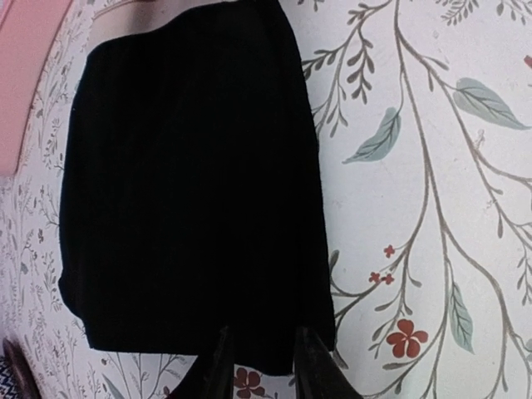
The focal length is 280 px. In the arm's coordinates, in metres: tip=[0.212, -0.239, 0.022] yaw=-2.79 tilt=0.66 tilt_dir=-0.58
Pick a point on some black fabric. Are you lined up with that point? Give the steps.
Black fabric: pixel (193, 224)
Where the gripper would land if lowered vertically: (276, 328)
Gap right in the picture: about -0.040 m
Gap up in the picture: about 0.041 m
Picture right, in the arm's axes = (cos(yaw), sin(yaw)) = (cos(-2.79), sin(-2.79)) = (-0.939, -0.344)
Picture up, in the arm's axes = (-sin(yaw), cos(yaw)) = (0.344, -0.939)
Move = gap right * picture right + gap up * picture up = -0.040 * (-0.939, -0.344) + 0.041 * (0.344, -0.939) = (0.052, -0.025) m
Goal = tip + move = (0.212, -0.239) + (0.052, -0.025) = (0.264, -0.264) m
Length of the move = sqrt(0.052^2 + (-0.025)^2) = 0.058 m
Lined up (within 0.02 m)? 0.058 >= 0.02, so no
